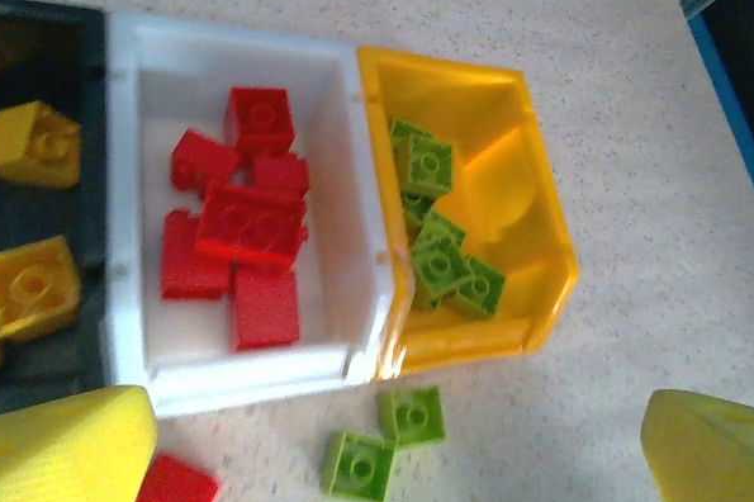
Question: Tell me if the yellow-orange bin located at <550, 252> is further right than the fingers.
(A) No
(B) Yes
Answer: B

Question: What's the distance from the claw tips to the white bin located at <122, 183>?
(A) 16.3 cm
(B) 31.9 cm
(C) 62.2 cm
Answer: A

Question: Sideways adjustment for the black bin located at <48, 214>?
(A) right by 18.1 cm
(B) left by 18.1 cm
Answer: B

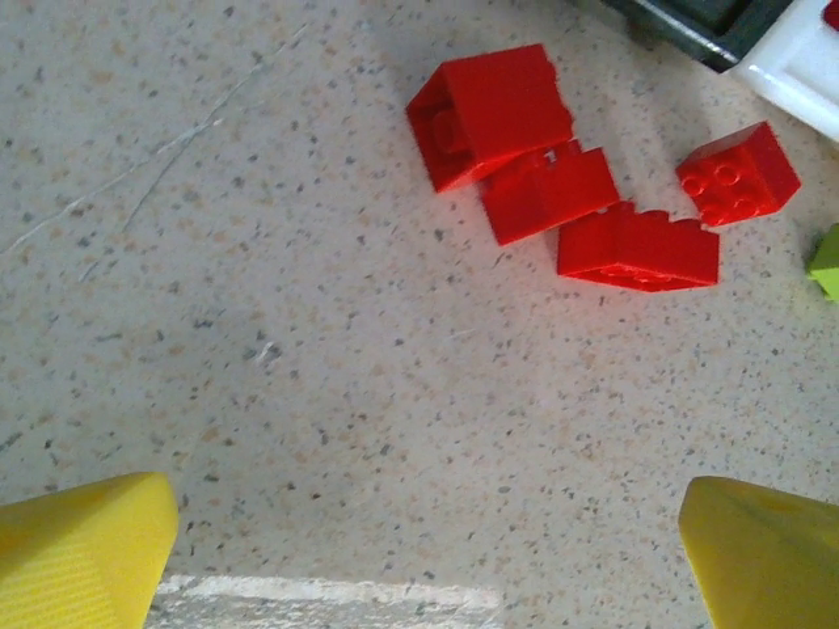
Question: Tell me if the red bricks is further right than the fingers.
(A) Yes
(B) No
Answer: A

